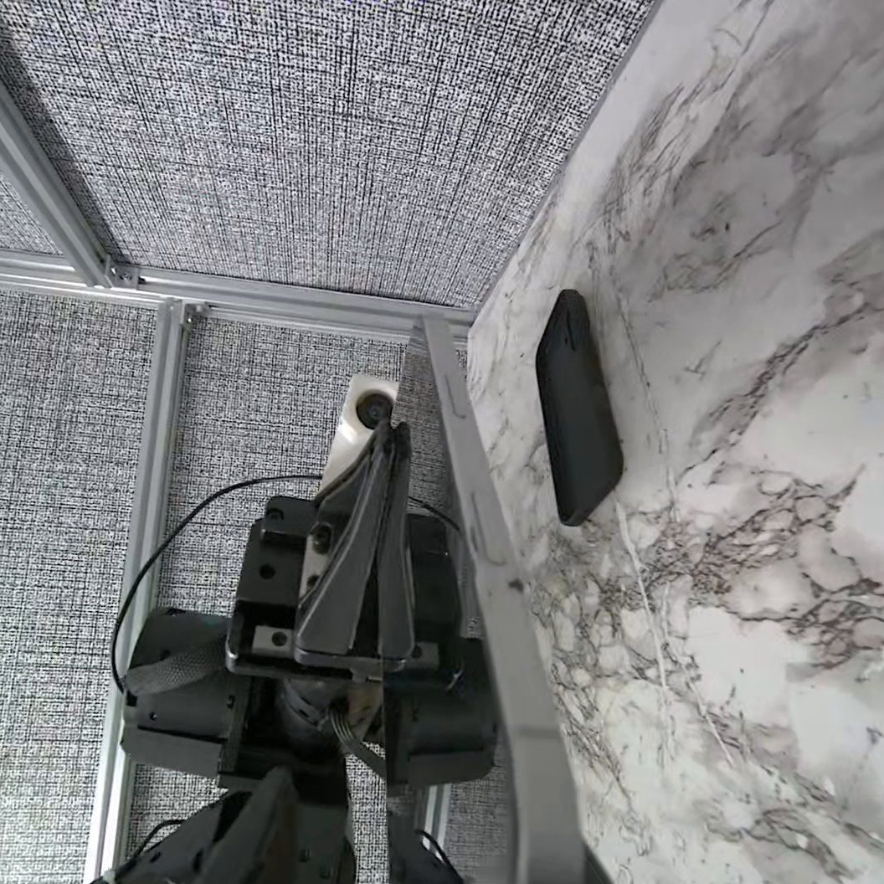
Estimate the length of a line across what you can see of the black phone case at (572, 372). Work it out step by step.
Physical size ≈ 15.4 cm
Edges: (560, 293), (594, 509)
Size in pixels = √((594 - 560)² + (509 - 293)²) = 219 px
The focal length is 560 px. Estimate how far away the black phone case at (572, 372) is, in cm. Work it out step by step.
Distance from the camera = focal length × physical size / size in pixels = 560 × 15.4 / 219 = 39.4 cm
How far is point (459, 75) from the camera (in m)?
0.435
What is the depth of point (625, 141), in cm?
35.2
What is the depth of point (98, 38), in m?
0.423
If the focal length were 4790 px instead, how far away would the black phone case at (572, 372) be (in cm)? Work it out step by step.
Distance from the camera = focal length × physical size / size in pixels = 4790 × 15.4 / 219 = 336.8 cm
